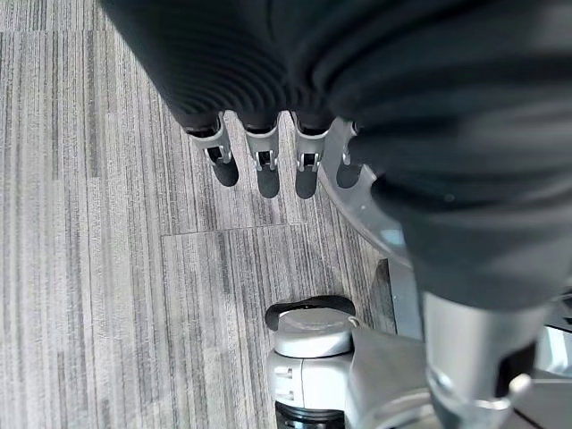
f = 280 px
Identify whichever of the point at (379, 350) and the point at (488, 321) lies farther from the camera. the point at (379, 350)
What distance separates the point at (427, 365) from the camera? around 102 mm
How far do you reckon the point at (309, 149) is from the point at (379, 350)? around 166 mm
